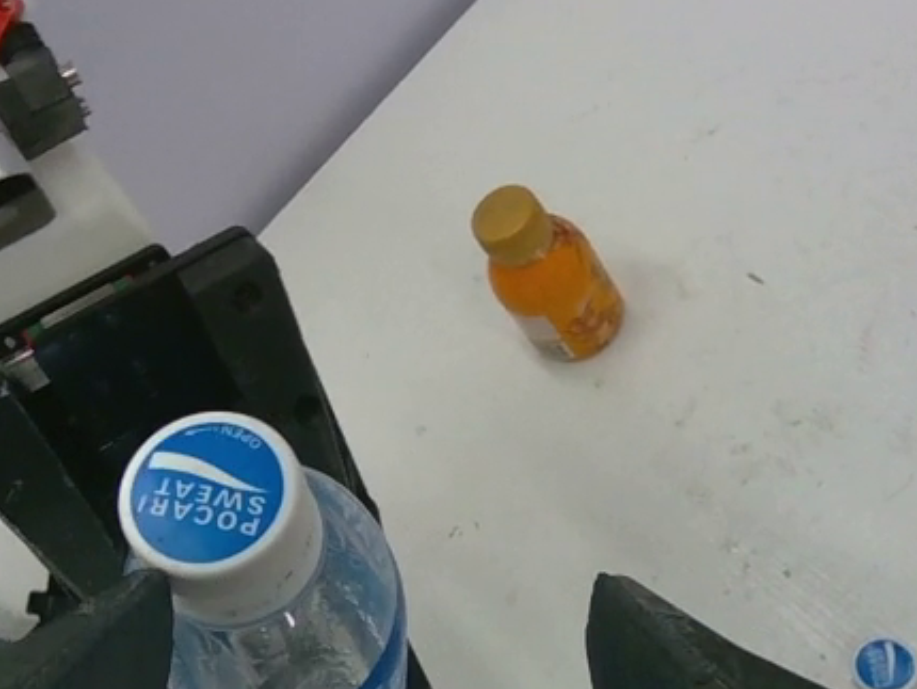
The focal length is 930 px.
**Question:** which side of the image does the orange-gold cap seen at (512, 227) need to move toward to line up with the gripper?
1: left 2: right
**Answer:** 1: left

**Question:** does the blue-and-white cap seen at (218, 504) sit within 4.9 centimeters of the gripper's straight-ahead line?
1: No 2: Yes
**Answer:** 2: Yes

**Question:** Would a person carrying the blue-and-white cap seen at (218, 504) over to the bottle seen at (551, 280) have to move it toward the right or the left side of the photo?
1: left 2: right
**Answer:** 2: right

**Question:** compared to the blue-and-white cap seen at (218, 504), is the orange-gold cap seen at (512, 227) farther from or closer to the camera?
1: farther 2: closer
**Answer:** 1: farther

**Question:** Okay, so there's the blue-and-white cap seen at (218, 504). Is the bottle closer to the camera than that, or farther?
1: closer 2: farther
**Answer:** 2: farther

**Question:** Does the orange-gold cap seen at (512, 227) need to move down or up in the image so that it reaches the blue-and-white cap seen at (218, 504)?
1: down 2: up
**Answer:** 1: down

